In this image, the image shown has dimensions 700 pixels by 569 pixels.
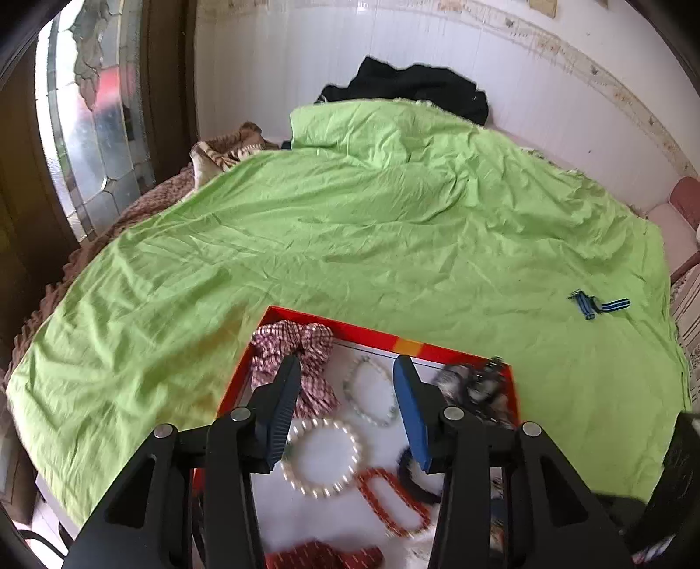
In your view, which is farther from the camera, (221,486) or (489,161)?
(489,161)

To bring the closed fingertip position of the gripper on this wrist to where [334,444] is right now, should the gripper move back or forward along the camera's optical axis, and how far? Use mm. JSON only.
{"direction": "forward", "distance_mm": 63}

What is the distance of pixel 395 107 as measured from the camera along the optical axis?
0.448 metres

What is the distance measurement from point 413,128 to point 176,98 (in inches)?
32.10

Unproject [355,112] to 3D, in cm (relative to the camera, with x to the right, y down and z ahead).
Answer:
(1.5, -36.8, 46.0)

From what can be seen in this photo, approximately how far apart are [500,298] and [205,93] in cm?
111.1

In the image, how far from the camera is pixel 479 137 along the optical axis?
45.1cm

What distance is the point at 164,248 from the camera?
0.298 meters

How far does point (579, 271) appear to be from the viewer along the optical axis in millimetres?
420

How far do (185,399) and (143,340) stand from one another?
80 millimetres

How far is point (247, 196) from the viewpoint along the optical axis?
0.400m

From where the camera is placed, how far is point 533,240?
0.454 meters

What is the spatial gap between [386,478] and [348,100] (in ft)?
2.263

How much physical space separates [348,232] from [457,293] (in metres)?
0.176

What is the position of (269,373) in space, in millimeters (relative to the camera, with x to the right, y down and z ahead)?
(-61, 62, 196)

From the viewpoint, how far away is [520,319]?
32.9cm

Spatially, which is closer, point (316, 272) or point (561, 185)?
point (316, 272)

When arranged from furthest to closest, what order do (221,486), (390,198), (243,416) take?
(390,198)
(243,416)
(221,486)

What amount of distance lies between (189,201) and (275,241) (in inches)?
7.16

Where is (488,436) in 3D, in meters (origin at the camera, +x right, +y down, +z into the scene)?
(0.044, 0.045, 0.067)

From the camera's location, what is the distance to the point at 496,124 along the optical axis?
0.589 metres

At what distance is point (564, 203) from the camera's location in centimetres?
40.9

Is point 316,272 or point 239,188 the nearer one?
point 316,272

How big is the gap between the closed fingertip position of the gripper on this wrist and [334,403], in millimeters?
90

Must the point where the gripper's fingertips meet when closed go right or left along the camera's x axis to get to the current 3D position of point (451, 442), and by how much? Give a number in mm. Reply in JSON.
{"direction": "right", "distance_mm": 32}

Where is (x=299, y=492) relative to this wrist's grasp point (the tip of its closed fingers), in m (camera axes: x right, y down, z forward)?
(-0.037, 0.118, 0.031)

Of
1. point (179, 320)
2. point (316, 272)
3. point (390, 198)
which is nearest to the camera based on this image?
point (179, 320)
